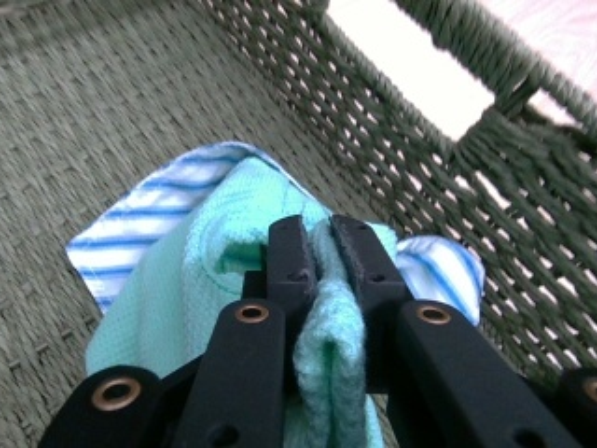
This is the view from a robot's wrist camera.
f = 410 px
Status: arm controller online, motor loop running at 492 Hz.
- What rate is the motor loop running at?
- The motor loop is running at 492 Hz.
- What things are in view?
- A woven basket, a mint cloth, a blue-and-white striped cloth and a black gripper are in view.
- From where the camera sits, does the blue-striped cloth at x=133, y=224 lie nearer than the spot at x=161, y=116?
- yes
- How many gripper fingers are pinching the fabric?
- Two fingers
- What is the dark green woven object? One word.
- Basket
